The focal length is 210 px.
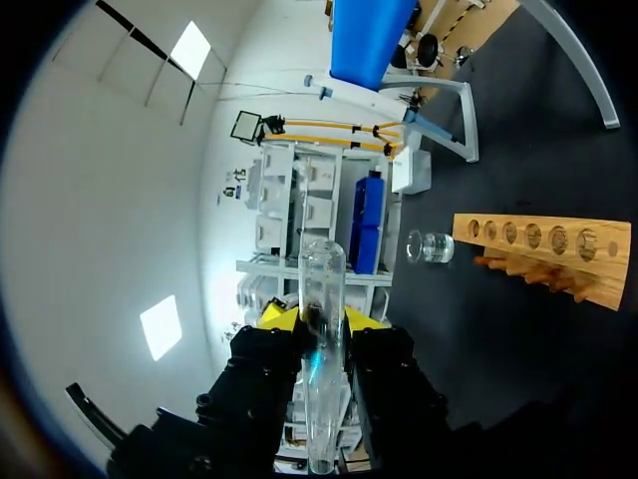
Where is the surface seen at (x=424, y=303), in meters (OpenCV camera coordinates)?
(0.244, 0.171, 0.447)

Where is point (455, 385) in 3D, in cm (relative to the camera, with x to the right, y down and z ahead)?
(23.6, 27.3, 24.5)

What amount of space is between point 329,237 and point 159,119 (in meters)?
2.004

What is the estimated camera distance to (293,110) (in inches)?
86.00

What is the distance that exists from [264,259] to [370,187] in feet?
4.253

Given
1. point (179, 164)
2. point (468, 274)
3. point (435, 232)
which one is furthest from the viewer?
point (179, 164)

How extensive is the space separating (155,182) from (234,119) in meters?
1.288

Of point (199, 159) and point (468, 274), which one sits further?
point (199, 159)

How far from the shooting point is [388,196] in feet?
6.933

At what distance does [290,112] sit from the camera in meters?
2.189

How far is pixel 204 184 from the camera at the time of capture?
231.1 centimetres

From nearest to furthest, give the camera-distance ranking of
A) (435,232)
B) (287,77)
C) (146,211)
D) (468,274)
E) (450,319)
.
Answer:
(468,274), (450,319), (435,232), (146,211), (287,77)

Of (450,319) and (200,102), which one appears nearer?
(450,319)

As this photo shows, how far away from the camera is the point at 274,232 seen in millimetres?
1826

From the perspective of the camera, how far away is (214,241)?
239.4cm

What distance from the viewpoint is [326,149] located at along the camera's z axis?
2.041m

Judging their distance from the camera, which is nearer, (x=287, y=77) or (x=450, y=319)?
(x=450, y=319)

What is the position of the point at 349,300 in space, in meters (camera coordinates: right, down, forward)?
(0.245, 0.633, 1.887)

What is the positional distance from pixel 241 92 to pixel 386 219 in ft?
7.912

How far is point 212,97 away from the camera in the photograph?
6.751 ft

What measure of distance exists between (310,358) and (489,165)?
14.11 inches

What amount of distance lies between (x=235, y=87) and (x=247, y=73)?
0.898 feet

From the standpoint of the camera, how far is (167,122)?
144.0 centimetres
